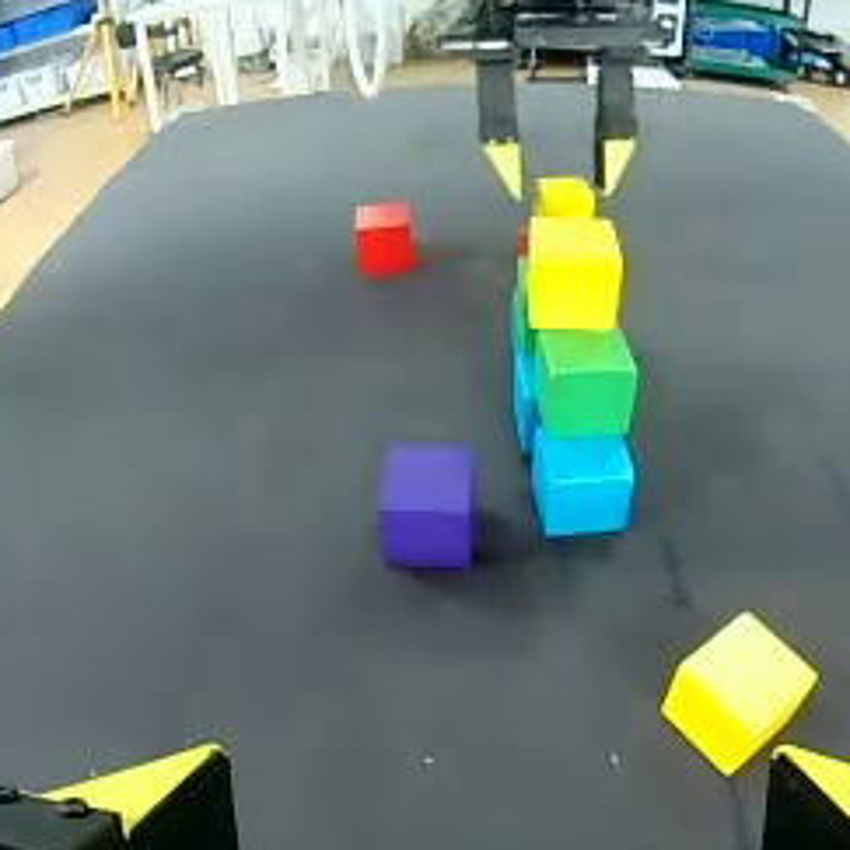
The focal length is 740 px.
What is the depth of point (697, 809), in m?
0.198
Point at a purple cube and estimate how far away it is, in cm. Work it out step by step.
Location: (428, 487)
Edges: (428, 445), (428, 568)
Span in pixels = 568 − 445 = 123 px
Physical span ≈ 4.2 cm
Distance from the camera = focal length × physical span ÷ span in pixels = 740 × 4.2 ÷ 123 = 25.3 cm
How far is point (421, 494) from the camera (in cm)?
24.0
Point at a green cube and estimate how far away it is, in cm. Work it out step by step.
Location: (585, 369)
Edges: (587, 334), (587, 435)
Span in pixels = 435 − 334 = 101 px
Physical span ≈ 3.5 cm
Distance from the camera = focal length × physical span ÷ span in pixels = 740 × 3.5 ÷ 101 = 25.6 cm
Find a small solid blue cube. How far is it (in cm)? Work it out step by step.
Location: (585, 473)
Edges: (533, 484), (634, 484)
Span in pixels = 634 − 533 = 101 px
Physical span ≈ 3.5 cm
Distance from the camera = focal length × physical span ÷ span in pixels = 740 × 3.5 ÷ 101 = 25.6 cm
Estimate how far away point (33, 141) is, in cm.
296.8
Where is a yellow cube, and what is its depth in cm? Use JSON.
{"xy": [732, 697], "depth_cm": 19.0}
